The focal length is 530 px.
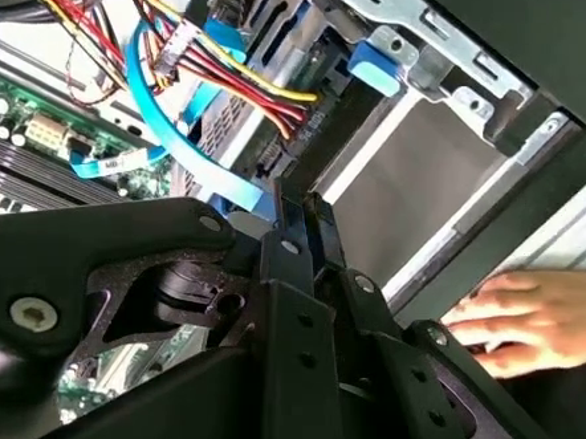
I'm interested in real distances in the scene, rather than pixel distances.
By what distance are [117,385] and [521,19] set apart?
396mm

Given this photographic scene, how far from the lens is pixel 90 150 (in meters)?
0.306

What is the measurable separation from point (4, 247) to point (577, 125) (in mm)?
171

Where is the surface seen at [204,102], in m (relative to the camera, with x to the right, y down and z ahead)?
(-0.041, -0.054, 0.246)

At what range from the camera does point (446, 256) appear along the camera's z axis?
0.649 feet

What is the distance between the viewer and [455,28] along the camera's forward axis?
0.154 meters

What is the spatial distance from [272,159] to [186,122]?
0.268 ft

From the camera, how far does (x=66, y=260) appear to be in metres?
0.080

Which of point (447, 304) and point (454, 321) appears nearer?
point (447, 304)

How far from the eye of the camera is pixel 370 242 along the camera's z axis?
0.894 feet

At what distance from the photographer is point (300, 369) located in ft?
0.264

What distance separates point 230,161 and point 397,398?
0.121 meters

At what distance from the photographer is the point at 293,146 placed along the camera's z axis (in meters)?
0.174

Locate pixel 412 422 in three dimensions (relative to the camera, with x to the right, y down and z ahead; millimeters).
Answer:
(19, 32, 82)

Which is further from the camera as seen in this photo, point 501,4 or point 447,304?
point 447,304

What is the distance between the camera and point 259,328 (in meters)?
0.091

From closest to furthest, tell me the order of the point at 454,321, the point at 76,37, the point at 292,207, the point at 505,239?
1. the point at 292,207
2. the point at 505,239
3. the point at 76,37
4. the point at 454,321

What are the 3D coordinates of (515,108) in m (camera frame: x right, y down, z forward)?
(0.070, -0.035, 0.173)

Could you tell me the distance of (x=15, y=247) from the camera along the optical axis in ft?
0.251

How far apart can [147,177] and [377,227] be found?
0.486ft

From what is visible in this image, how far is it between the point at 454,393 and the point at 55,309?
83mm

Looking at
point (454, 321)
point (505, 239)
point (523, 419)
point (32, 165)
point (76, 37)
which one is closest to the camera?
point (523, 419)

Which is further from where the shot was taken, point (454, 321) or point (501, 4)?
point (454, 321)
